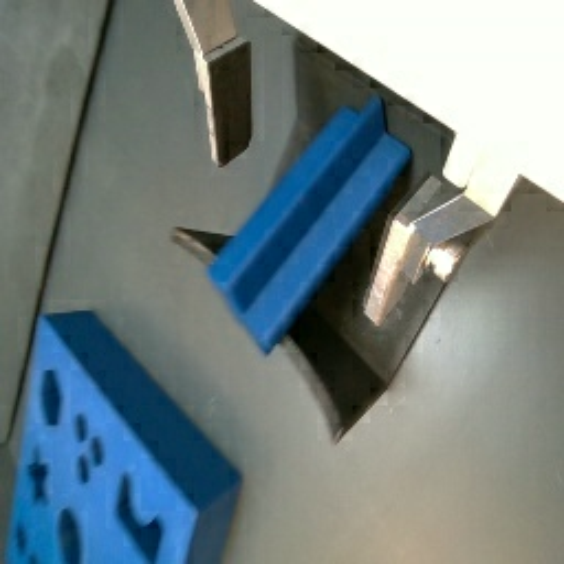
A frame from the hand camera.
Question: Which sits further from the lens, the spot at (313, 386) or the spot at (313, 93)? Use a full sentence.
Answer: Given the spot at (313, 93) and the spot at (313, 386), the farther one from the lens is the spot at (313, 93).

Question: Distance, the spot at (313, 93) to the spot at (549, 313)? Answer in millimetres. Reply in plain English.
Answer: Straight-line distance, the spot at (313, 93) to the spot at (549, 313): 149 millimeters.

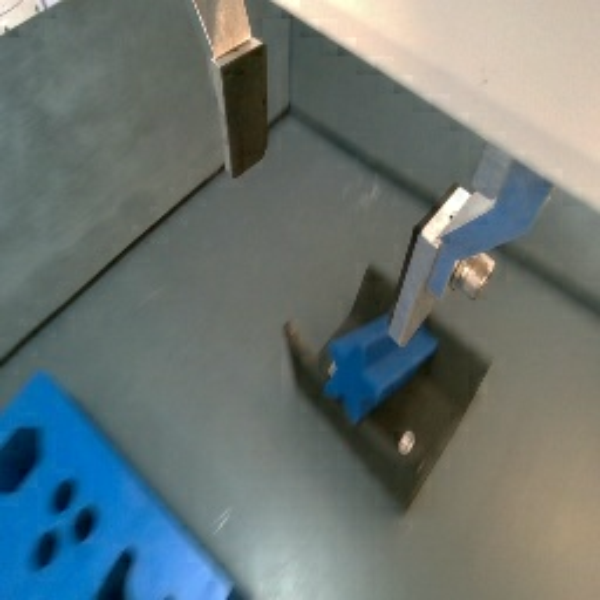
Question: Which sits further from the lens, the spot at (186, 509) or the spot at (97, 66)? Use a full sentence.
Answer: Given the spot at (97, 66) and the spot at (186, 509), the farther one from the lens is the spot at (97, 66).

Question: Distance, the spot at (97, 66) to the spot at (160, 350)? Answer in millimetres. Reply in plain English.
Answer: Straight-line distance, the spot at (97, 66) to the spot at (160, 350): 264 millimeters.

